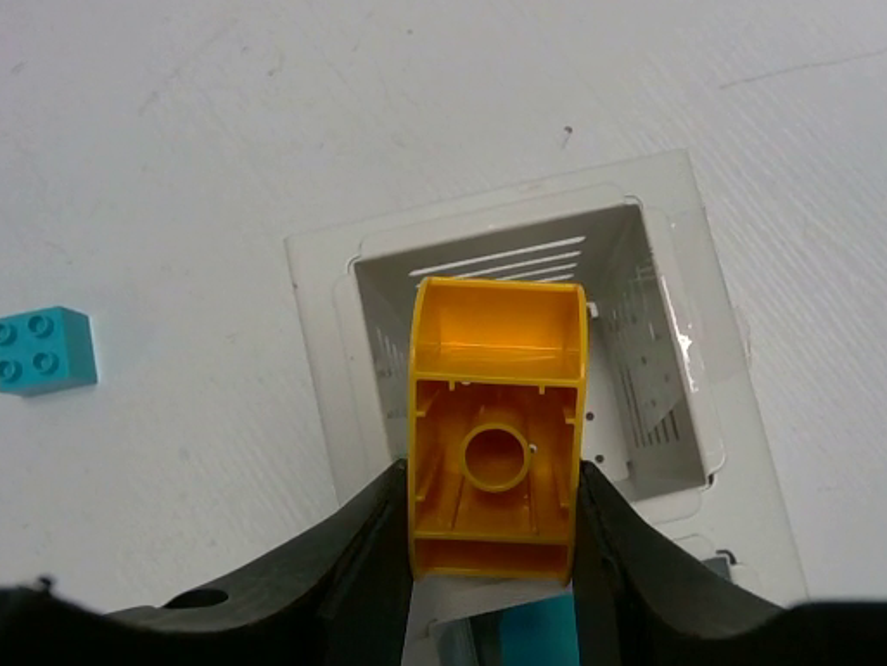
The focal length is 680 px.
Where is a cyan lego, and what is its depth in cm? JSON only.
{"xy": [42, 348], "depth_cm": 28.2}
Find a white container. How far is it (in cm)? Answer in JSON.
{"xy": [675, 435], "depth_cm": 18.8}
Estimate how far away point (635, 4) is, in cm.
31.7
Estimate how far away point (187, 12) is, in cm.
31.7
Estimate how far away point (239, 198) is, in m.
0.308
